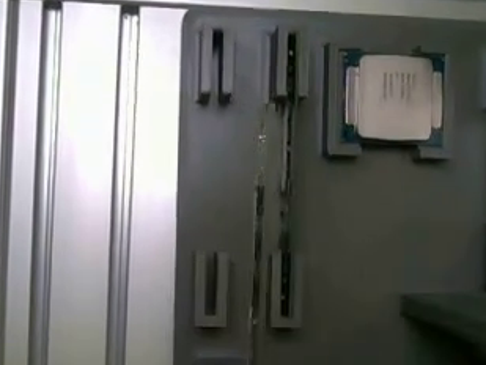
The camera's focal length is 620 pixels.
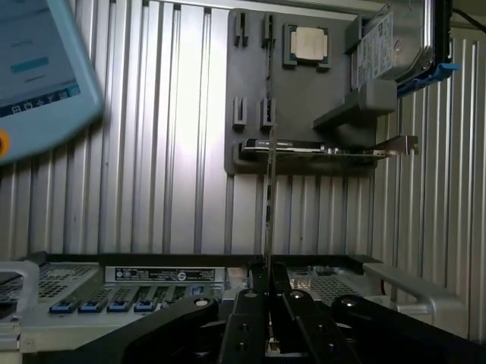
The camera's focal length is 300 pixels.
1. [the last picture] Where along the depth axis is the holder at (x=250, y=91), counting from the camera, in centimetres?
38.8 cm
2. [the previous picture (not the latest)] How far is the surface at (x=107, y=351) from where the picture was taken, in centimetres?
30.8 cm
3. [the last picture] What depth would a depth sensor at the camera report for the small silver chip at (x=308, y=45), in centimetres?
38.5 cm
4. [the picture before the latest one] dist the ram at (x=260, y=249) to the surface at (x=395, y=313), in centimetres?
7.8 cm
